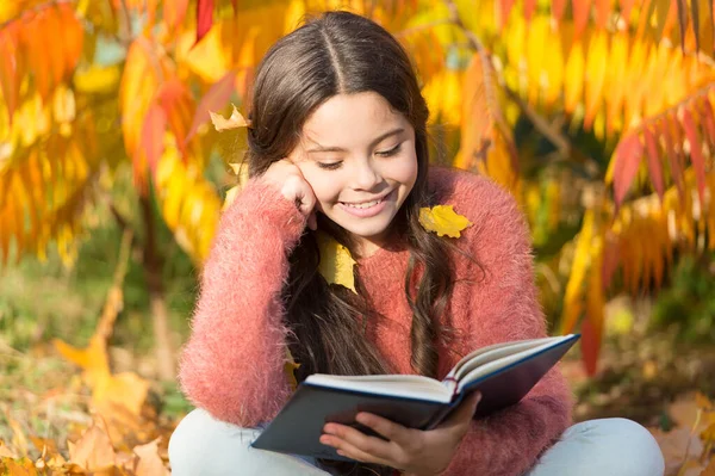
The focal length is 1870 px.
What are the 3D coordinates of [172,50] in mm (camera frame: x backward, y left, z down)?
(-5432, 538, -543)

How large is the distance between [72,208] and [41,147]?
968mm

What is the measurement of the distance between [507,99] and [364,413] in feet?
11.1

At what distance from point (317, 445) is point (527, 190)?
428cm

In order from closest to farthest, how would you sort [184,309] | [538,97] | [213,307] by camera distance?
1. [213,307]
2. [538,97]
3. [184,309]

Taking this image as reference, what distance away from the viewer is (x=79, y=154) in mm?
5386

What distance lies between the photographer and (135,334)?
8471 millimetres

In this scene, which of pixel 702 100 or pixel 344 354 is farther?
pixel 702 100

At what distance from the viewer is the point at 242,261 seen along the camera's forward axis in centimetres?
340

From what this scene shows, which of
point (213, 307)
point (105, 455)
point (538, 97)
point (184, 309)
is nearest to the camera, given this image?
point (213, 307)

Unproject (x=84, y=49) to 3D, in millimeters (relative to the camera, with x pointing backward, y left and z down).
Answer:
(-5590, 816, -562)

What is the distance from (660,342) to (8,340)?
274cm

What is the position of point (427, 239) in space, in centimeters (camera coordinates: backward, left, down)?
(-374, -14, 0)

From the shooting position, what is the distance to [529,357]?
2.76m

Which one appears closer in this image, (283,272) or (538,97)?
(283,272)

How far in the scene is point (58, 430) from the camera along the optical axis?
16.6 ft

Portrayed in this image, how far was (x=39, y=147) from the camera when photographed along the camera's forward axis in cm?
506

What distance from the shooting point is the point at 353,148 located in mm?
3404

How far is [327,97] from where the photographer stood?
11.3 feet

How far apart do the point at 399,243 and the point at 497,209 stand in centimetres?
22

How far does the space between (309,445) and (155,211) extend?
6.06 m

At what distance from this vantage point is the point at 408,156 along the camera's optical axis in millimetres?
3507

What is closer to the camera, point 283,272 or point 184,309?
point 283,272
